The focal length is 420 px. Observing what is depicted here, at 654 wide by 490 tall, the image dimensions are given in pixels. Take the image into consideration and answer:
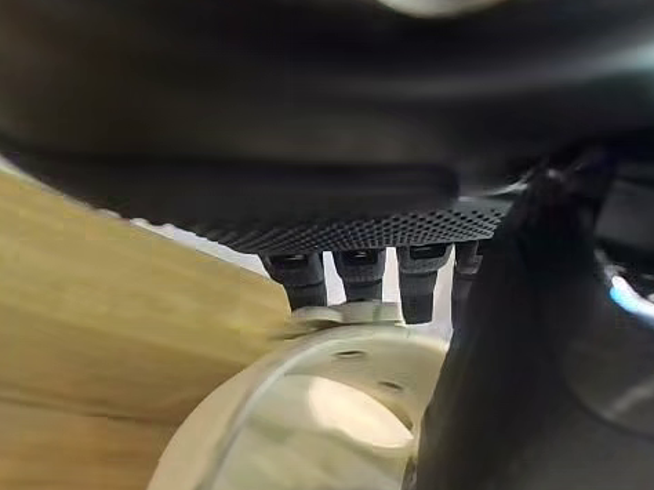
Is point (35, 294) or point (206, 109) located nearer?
point (206, 109)

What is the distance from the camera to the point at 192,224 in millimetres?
77

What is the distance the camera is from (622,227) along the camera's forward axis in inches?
1.89

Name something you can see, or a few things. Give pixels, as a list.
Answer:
- slipper (289, 485)

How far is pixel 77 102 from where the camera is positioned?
0.057 meters

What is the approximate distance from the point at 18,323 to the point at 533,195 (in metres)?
0.178

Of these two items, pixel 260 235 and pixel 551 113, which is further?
pixel 260 235

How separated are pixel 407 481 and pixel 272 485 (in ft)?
0.143

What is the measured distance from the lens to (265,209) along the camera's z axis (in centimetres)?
7.1

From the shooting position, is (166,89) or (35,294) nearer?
(166,89)

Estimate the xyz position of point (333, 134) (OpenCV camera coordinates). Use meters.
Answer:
(0.001, -0.014, 0.055)

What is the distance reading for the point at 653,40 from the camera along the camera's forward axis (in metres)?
0.041

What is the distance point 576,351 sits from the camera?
0.048 meters

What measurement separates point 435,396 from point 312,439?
0.083 m

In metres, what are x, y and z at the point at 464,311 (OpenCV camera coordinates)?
(0.024, 0.012, 0.071)

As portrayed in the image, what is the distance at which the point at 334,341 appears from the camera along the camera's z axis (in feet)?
0.467

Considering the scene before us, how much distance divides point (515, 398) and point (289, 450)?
0.106 m

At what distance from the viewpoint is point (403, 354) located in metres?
0.144
